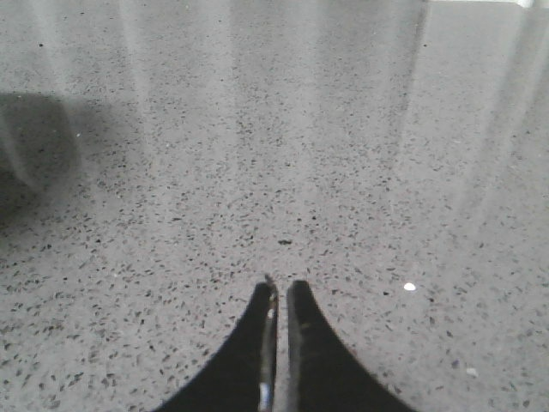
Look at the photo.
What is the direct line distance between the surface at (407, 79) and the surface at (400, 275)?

Best guess: 22.7 centimeters.

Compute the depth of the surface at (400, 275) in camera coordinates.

Its depth is about 17.7 centimeters.

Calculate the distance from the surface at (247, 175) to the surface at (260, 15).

Estimated: 34.0 centimeters.

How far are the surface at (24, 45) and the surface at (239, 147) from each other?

About 28.8 centimeters apart.

